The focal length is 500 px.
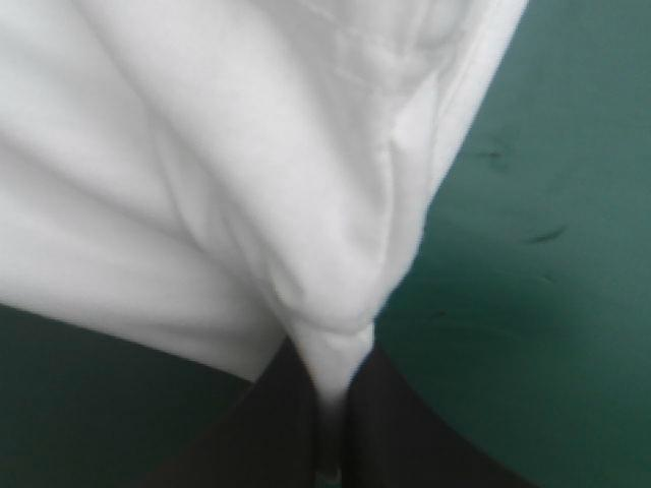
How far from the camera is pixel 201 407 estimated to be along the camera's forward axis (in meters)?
0.128

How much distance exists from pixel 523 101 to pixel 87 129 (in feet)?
0.301

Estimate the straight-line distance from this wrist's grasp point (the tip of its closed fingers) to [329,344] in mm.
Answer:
23

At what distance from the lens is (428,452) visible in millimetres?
67

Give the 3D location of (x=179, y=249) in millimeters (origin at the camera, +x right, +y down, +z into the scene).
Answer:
(-33, 7, 114)

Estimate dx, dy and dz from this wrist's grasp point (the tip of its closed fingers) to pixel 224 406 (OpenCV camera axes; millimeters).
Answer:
(-27, 15, 6)

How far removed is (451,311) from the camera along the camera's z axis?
0.118 metres

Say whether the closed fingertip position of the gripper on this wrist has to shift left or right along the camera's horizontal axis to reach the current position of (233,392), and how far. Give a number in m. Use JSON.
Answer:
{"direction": "left", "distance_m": 0.024}

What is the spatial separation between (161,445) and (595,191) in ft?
0.400

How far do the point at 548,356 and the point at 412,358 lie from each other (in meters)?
0.032

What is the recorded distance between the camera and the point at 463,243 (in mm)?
114

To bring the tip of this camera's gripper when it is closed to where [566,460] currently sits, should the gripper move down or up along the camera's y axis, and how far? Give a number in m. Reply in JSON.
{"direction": "down", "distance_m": 0.027}

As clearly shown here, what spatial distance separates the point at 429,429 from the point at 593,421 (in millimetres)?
71

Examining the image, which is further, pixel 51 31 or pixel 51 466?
pixel 51 466

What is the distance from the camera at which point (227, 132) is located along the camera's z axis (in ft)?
0.321

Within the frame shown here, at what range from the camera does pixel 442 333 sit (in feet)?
0.392

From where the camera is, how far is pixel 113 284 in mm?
116

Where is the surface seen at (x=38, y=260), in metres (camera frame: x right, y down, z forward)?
(-0.065, 0.009, 0.115)

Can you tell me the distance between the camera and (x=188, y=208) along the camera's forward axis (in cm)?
10.8

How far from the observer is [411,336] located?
0.394 feet

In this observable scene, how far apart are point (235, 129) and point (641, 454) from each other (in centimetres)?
12.3

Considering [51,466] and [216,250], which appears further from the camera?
[51,466]

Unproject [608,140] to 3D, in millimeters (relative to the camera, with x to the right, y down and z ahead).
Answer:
(60, -17, 107)

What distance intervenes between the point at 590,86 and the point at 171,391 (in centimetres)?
12.0

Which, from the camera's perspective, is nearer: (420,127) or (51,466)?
(420,127)
